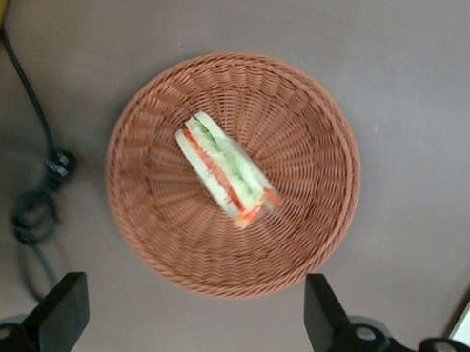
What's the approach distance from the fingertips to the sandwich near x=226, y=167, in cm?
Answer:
The fingertips would draw level with the sandwich near x=226, y=167 after a forward move of 22.4 cm.
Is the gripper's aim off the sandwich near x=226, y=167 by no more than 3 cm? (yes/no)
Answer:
yes
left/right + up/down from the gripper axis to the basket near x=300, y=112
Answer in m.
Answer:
To line the gripper up with the basket near x=300, y=112 in its own frame, it should move 0.103 m to the right and 0.061 m up.
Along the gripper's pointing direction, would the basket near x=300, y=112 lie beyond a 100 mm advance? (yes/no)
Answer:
yes
